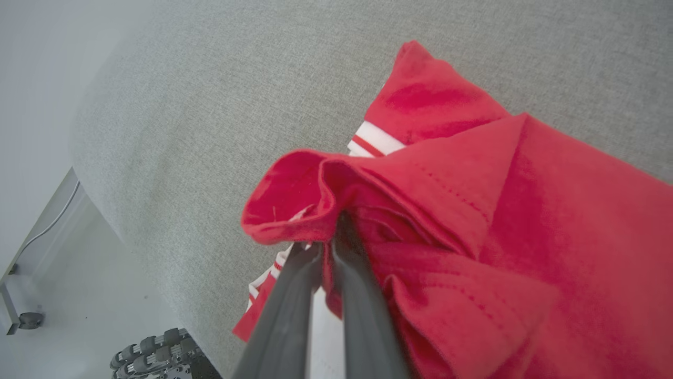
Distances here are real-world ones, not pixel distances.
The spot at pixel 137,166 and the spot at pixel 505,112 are 31 cm apart.
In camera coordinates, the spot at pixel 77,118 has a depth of 35 cm.
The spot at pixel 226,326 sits 16 cm from the camera.
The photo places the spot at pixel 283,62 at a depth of 20 cm.
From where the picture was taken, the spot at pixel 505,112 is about 12 cm away.
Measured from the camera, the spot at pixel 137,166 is 26 cm away.
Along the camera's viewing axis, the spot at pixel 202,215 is 20 cm out.
